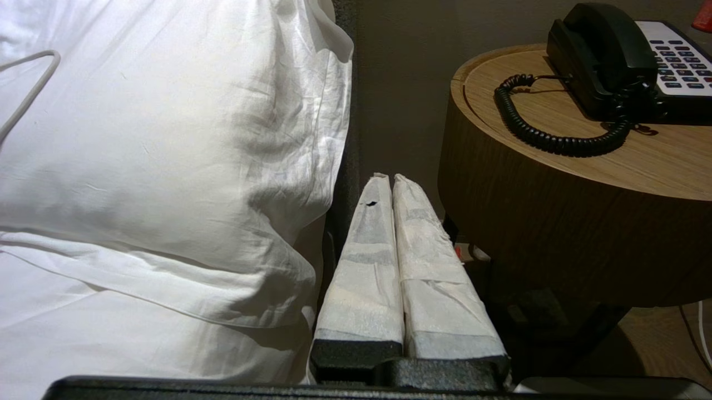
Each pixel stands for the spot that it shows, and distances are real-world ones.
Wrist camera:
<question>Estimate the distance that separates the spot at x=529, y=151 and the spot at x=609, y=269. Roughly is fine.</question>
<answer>about 0.15 m</answer>
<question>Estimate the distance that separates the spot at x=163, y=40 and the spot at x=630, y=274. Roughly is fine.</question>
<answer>about 0.50 m</answer>
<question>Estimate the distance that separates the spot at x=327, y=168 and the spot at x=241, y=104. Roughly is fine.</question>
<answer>about 0.12 m</answer>
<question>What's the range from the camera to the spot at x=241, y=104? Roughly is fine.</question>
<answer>about 0.31 m</answer>
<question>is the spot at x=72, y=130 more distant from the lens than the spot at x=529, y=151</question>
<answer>no</answer>
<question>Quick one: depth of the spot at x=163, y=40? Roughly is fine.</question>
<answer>about 0.33 m</answer>
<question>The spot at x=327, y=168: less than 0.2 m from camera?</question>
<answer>no</answer>
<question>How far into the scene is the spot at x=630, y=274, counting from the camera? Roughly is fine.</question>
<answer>about 0.37 m</answer>
